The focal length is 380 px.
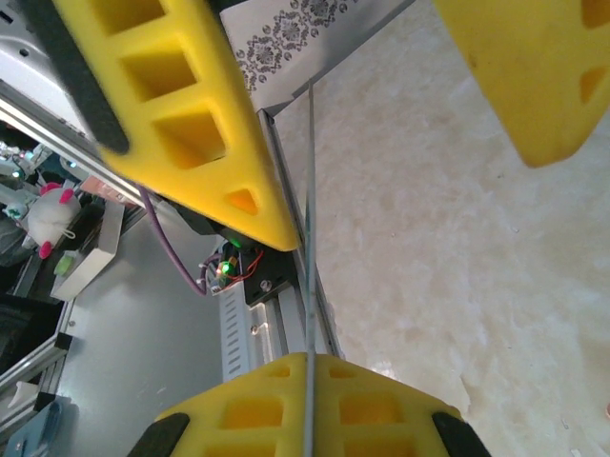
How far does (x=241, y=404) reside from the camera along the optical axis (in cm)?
7.1

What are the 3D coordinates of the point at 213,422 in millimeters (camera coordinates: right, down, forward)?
(-15, 31, 62)

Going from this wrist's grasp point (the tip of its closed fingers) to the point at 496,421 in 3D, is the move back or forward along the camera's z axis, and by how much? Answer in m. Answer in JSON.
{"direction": "forward", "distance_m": 0.143}

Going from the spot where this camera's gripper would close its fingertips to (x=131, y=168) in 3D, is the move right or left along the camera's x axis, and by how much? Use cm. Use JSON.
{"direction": "left", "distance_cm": 3.2}

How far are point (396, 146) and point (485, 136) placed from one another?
0.098 m

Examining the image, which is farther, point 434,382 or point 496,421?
point 434,382

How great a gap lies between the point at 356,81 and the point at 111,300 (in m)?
0.562

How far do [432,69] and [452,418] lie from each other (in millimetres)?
476

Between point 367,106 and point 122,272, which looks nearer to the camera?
point 367,106

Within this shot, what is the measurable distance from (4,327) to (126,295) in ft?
3.317

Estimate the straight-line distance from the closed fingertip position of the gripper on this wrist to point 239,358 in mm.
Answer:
334

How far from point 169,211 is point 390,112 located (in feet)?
1.495

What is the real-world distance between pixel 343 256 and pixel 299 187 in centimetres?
14.7

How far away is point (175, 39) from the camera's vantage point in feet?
0.199

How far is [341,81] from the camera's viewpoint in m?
0.576

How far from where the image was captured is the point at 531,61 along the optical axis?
72 mm

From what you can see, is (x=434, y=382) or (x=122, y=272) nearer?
(x=434, y=382)

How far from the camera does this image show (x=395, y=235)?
1.189 feet

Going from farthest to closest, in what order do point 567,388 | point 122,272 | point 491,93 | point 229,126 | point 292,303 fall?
1. point 122,272
2. point 292,303
3. point 567,388
4. point 491,93
5. point 229,126

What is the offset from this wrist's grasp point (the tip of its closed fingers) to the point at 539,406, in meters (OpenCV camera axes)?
(0.143, 0.071, 0.134)

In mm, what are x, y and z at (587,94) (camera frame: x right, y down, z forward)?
(52, -25, 68)

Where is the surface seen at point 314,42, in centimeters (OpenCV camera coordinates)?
(1.5, -32.9, 64.4)

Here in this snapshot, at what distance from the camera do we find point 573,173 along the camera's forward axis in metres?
0.288

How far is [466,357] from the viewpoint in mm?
267

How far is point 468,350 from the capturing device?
10.56 inches

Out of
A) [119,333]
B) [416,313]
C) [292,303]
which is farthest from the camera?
[119,333]

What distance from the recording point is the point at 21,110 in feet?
1.825
